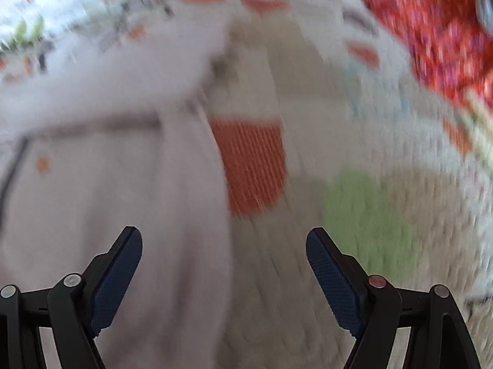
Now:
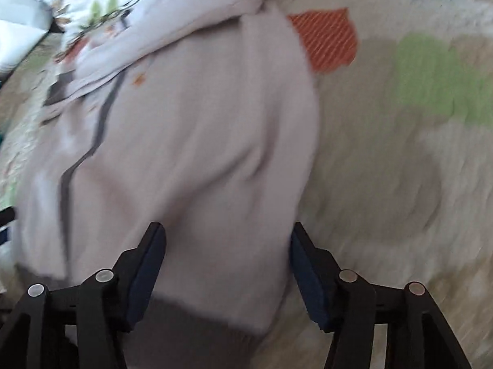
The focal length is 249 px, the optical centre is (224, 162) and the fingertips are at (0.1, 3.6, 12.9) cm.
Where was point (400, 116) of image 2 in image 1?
[314, 282]
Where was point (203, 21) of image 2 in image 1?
[120, 112]
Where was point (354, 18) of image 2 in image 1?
[286, 138]
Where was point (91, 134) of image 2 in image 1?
out of view
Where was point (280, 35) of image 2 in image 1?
[202, 156]
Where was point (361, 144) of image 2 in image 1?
[274, 308]
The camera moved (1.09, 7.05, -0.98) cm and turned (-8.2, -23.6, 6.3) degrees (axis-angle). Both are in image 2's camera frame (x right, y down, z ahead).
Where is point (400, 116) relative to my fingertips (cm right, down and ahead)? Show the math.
In image 1: (314, 282)
Lens distortion: too large to triangulate
Depth ≈ 11.6 cm
Right of the camera ≈ 10.2 cm
Down from the camera ≈ -2.6 cm
Offset = (right, down, depth) - fingertips = (10.2, -2.6, 11.6) - (0.1, 3.6, 12.9) = (10.1, -6.2, -1.3) cm
Between the fingers? no
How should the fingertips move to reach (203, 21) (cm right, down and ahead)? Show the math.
In image 1: (120, 112)
Lens distortion: too large to triangulate
Depth ≈ 21.1 cm
Right of the camera ≈ -2.0 cm
Down from the camera ≈ -13.5 cm
Offset = (right, down, depth) - fingertips = (-2.0, -13.5, 21.1) - (0.1, 3.6, 12.9) = (-2.1, -17.1, 8.2) cm
Between the fingers? no
